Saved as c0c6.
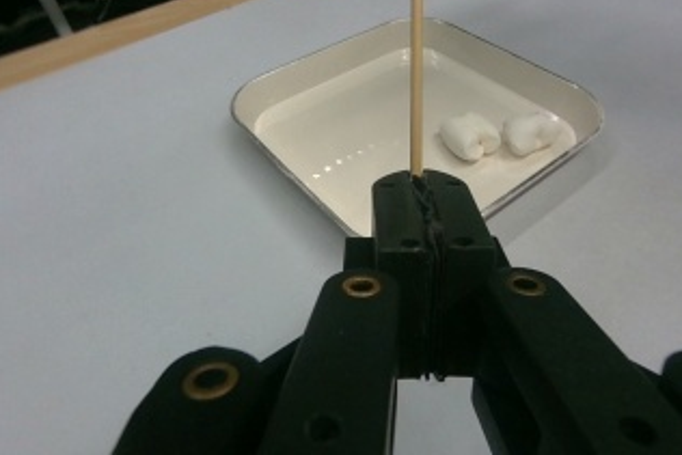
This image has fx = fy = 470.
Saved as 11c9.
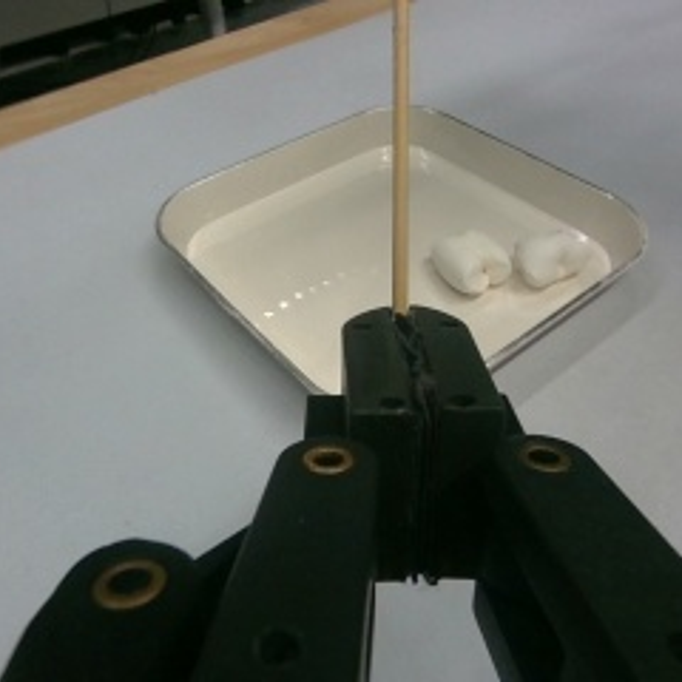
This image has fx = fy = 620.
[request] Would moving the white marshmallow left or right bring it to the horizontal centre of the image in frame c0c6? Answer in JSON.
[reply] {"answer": "left"}
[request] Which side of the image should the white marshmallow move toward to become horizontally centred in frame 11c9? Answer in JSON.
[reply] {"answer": "left"}
